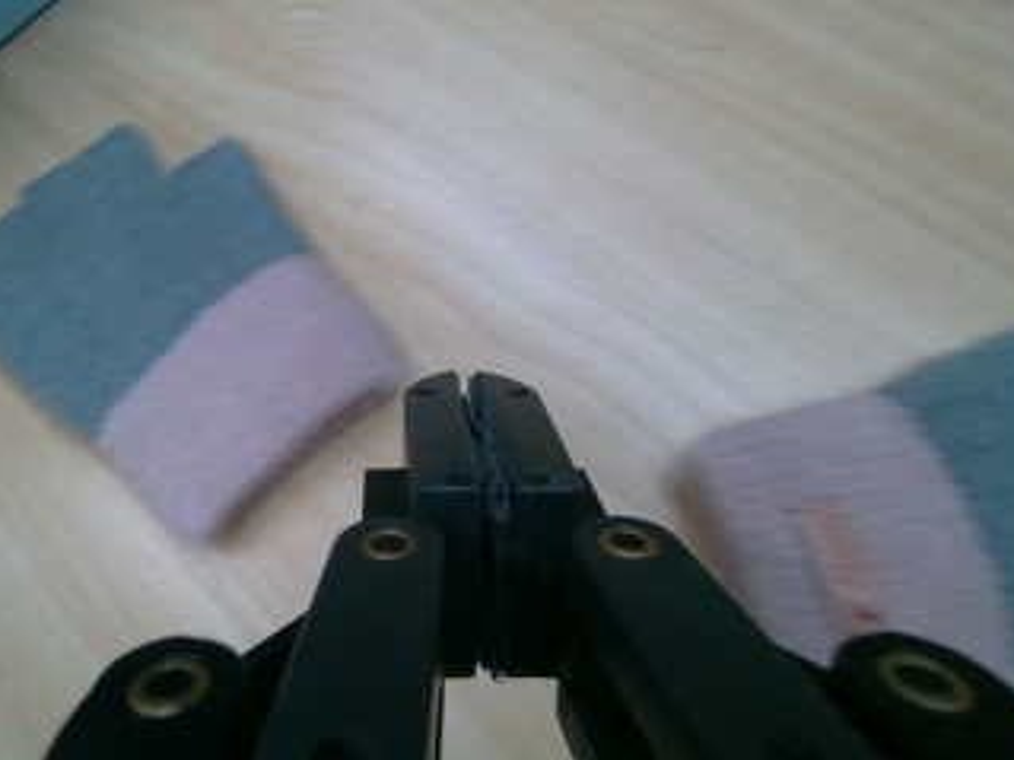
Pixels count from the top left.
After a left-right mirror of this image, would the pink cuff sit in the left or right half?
right
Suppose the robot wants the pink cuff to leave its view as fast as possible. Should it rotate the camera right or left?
right
